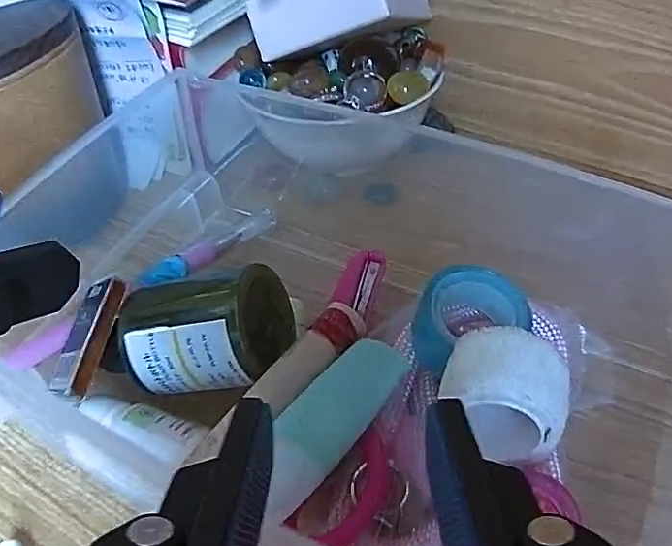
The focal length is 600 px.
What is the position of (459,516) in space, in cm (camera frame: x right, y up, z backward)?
(1.8, -3.5, -8.0)

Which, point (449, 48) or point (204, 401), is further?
point (449, 48)

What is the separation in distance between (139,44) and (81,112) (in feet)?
0.15

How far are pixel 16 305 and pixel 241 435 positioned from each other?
73 millimetres

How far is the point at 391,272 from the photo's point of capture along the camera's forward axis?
265mm

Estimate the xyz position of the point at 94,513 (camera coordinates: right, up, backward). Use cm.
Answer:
(-8.8, -8.7, -19.2)

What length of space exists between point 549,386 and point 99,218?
0.19 meters

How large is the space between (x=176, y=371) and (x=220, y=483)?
0.12 meters

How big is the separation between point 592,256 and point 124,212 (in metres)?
0.20

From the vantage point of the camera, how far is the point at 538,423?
15.1 centimetres

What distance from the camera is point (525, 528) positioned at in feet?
0.24

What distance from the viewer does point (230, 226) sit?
0.29 metres

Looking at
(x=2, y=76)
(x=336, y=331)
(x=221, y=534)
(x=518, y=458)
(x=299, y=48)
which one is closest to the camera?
(x=221, y=534)

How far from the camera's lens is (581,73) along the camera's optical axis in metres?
0.29

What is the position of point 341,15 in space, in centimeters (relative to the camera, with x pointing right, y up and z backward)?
(0.2, 11.9, -25.9)

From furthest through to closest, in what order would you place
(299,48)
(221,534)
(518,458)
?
(299,48)
(518,458)
(221,534)

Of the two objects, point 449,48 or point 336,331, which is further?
point 449,48

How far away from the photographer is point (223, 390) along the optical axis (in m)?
0.20

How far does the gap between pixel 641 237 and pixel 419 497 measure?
0.12m

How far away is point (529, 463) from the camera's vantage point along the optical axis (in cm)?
15.8

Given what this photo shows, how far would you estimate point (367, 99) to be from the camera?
27.5 centimetres

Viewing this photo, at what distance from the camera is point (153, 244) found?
0.896ft

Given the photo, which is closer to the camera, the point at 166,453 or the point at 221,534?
the point at 221,534
